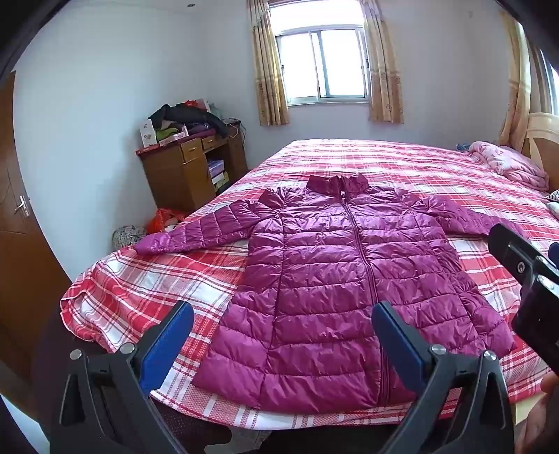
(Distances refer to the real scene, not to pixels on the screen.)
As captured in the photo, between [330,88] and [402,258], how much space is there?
2.26 m

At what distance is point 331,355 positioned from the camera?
0.23 m

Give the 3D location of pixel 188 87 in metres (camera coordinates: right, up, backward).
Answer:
(-1.076, 1.770, -1.853)

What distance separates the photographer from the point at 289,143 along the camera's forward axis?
2250 mm

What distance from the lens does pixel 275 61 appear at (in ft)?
5.50

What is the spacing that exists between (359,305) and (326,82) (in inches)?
92.51

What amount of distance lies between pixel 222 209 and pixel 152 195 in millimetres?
1685

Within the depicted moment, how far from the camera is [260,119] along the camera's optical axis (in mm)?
2094

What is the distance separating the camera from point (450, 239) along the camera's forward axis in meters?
0.35

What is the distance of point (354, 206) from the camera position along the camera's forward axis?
501 mm

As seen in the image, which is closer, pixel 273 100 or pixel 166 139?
pixel 166 139

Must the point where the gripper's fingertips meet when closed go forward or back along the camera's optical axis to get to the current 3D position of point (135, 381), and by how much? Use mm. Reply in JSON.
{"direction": "back", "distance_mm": 83}

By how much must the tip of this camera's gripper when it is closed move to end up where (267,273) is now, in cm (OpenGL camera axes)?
(-2.2, -2.1, -21.2)

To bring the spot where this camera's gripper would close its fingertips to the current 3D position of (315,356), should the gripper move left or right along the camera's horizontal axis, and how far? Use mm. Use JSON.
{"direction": "right", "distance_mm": 42}

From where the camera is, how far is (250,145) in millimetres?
2374

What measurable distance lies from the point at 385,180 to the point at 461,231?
359mm

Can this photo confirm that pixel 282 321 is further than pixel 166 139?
No

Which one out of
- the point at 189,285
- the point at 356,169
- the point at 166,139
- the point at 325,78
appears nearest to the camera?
the point at 189,285

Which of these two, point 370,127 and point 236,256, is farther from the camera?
point 370,127

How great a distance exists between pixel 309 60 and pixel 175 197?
1972 millimetres

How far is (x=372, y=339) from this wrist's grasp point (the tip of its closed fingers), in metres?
0.17

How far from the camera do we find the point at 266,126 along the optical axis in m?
2.20

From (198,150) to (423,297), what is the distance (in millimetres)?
1878

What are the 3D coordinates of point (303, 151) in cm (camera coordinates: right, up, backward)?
(12.3, 48.8, -111.7)

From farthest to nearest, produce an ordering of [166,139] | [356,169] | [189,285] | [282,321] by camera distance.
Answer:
[166,139] → [356,169] → [189,285] → [282,321]

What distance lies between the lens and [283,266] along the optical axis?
35.1 cm

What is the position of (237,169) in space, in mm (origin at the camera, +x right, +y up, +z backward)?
(-497, 789, -2303)
